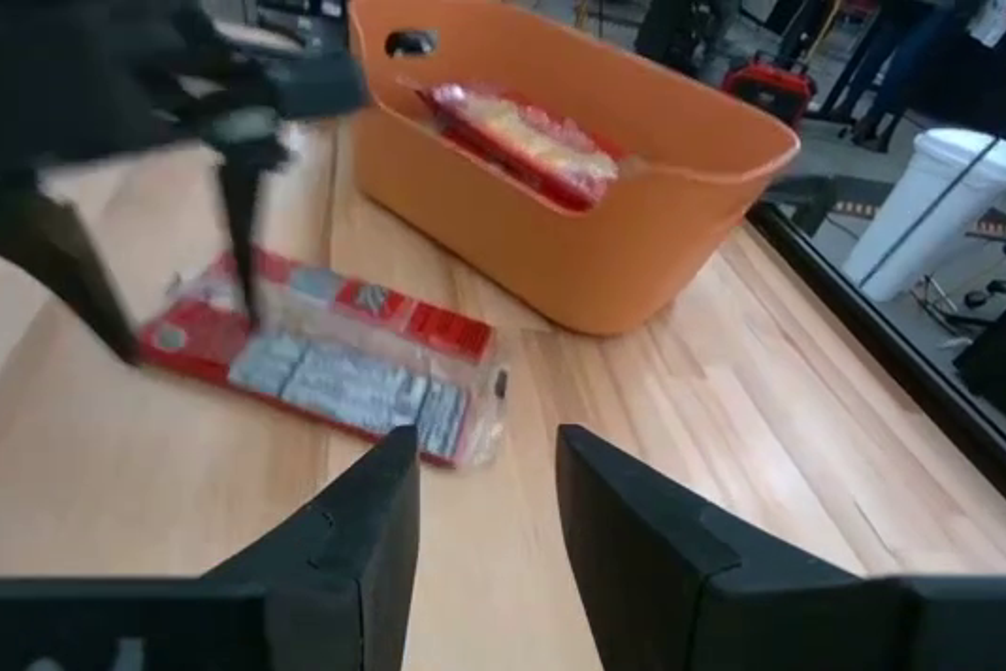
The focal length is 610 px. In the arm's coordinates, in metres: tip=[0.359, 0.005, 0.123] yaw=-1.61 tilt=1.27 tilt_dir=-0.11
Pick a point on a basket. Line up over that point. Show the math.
Basket: pixel (594, 225)
Spot straight below the gripper: below the picture
Gap right in the picture ≈ 0.083 m
Gap up in the picture ≈ 0.210 m
Picture right, in the arm's axes = (cos(yaw), sin(yaw)) = (cos(-1.61), sin(-1.61)) = (-0.039, -0.999)
Picture up, in the arm's axes = (-sin(yaw), cos(yaw)) = (0.999, -0.039)
Move = gap right × picture right + gap up × picture up = 0.083 × (-0.039, -0.999) + 0.210 × (0.999, -0.039) = (0.207, -0.091) m
Goal = tip + move = (0.359, 0.005) + (0.207, -0.091) = (0.566, -0.086) m
Distance to move = √(0.207² + (-0.091)²) = 0.226 m
Lined up to begin with (within 0.02 m)? 0.226 ≥ 0.02, so no
